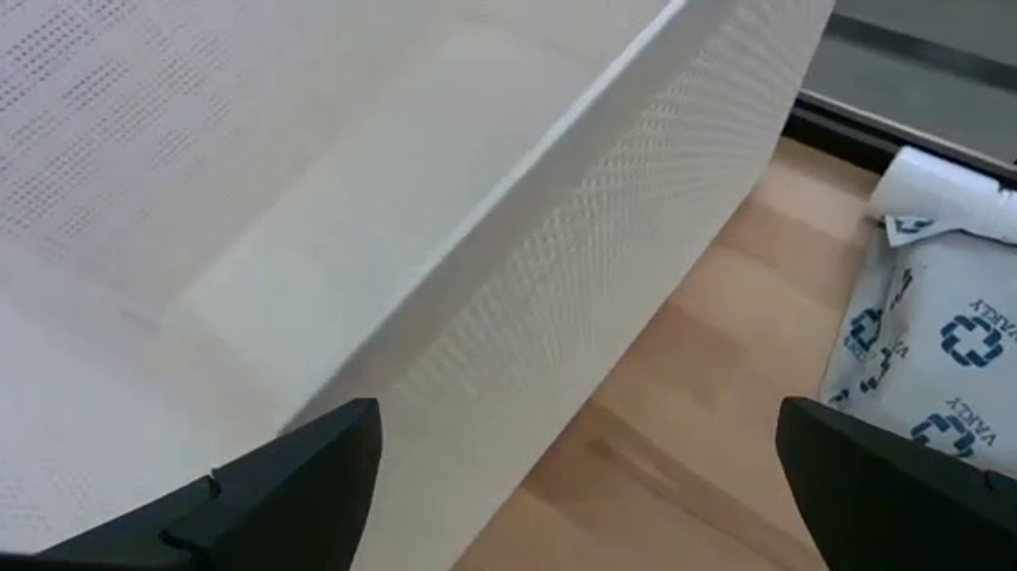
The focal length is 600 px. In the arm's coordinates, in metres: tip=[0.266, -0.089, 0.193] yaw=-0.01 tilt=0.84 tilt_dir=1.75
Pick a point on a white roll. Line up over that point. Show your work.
White roll: at (958, 194)
Going straight down, the gripper lands at: (650, 554)
Error right in the picture ≈ 0.170 m
Error up in the picture ≈ 0.166 m
Picture right, in the arm's axes = (cos(yaw), sin(yaw)) = (cos(-0.01), sin(-0.01)) = (1.000, -0.010)
Picture up, in the arm's axes = (-sin(yaw), cos(yaw)) = (0.010, 1.000)
Move = error right · picture right + error up · picture up = 0.170 · (1.000, -0.010) + 0.166 · (0.010, 1.000) = (0.172, 0.164) m
Target = tip + move = (0.266, -0.089) + (0.172, 0.164) = (0.438, 0.075) m
Length of the move = √(0.172² + 0.164²) = 0.238 m
Already lined up (within 0.02 m)? 0.238 ≥ 0.02, so no
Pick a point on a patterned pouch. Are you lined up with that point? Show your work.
Patterned pouch: at (984, 350)
Going straight down, the gripper lands at: (650, 554)
Error right in the picture ≈ 0.155 m
Error up in the picture ≈ 0.079 m
Picture right, in the arm's axes = (cos(yaw), sin(yaw)) = (cos(-0.01), sin(-0.01)) = (1.000, -0.010)
Picture up, in the arm's axes = (-sin(yaw), cos(yaw)) = (0.010, 1.000)
Move = error right · picture right + error up · picture up = 0.155 · (1.000, -0.010) + 0.079 · (0.010, 1.000) = (0.156, 0.077) m
Target = tip + move = (0.266, -0.089) + (0.156, 0.077) = (0.422, -0.012) m
Length of the move = √(0.156² + 0.077²) = 0.174 m
Lined up (within 0.02 m)? 0.174 ≥ 0.02, so no
